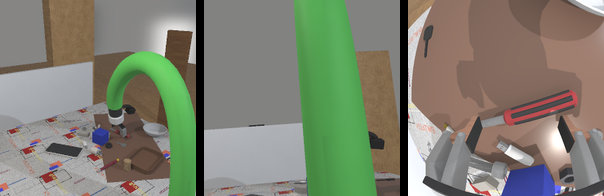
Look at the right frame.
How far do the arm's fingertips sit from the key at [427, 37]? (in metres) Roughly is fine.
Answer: approximately 0.19 metres
